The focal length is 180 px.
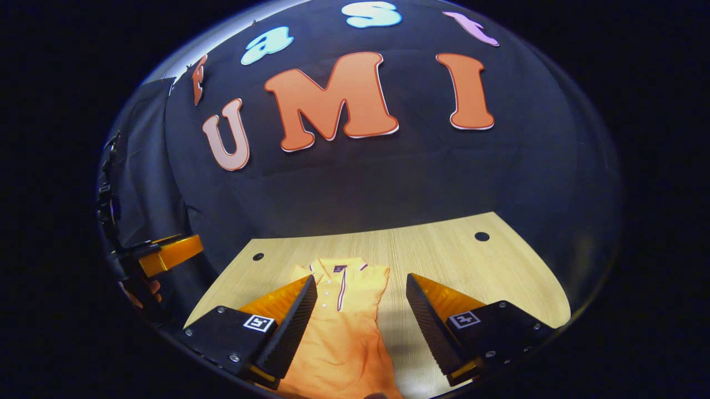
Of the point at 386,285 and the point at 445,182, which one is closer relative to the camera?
the point at 386,285

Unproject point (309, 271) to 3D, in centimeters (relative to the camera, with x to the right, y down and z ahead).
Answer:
(-13.5, 22.4, 47.5)

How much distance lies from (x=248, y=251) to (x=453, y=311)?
79.4cm

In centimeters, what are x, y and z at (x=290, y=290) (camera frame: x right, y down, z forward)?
(-5.0, 7.4, 11.5)

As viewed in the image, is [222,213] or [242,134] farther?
[222,213]

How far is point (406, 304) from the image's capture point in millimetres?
321

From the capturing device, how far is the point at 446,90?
33.2 centimetres

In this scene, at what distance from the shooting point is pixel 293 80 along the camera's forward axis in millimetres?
359

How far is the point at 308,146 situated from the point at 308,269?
41.6cm

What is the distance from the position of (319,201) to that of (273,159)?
22.9cm

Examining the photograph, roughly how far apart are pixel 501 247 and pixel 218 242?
118.6 centimetres

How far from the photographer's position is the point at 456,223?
0.566 meters

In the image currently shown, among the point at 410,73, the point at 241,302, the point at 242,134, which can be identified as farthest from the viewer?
the point at 242,134

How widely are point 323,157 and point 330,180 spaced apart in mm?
89

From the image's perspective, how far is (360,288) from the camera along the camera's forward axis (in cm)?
38.6

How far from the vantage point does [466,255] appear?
1.335 feet

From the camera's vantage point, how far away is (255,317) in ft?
0.213

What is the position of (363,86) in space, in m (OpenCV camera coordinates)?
(0.020, -0.345, 0.363)

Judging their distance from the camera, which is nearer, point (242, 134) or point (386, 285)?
point (386, 285)

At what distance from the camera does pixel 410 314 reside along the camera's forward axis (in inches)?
11.48

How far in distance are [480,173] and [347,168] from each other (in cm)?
43.4

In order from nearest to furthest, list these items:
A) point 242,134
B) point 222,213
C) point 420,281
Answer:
point 420,281 < point 242,134 < point 222,213

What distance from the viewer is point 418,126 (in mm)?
414
